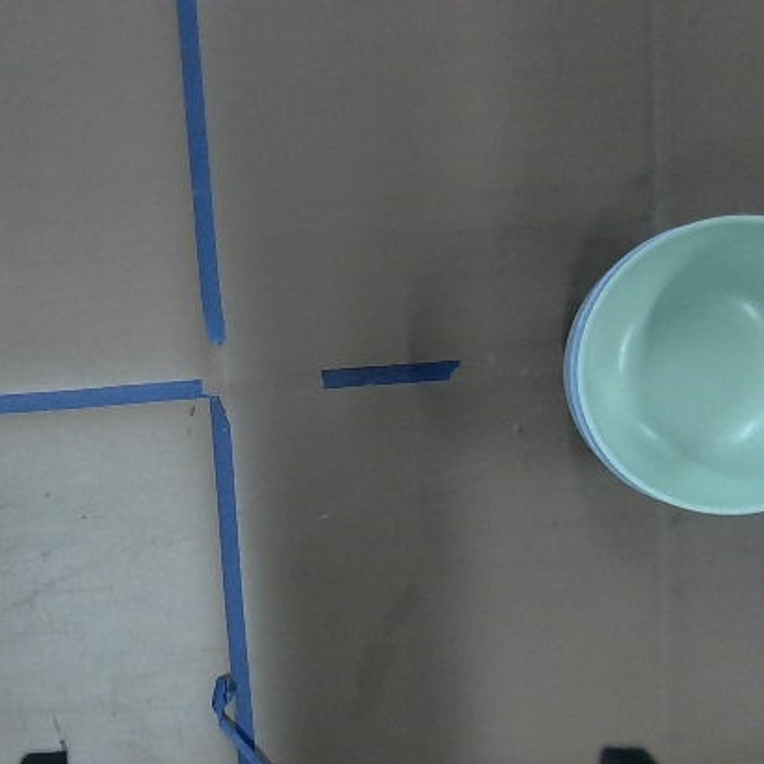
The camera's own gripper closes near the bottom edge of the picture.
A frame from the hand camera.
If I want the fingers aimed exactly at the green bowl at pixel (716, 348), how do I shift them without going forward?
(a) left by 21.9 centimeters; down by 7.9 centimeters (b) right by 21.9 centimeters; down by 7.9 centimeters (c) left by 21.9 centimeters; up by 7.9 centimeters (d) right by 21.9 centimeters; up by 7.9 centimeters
d
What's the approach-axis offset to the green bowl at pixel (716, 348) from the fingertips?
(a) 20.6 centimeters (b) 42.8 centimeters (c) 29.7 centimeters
c
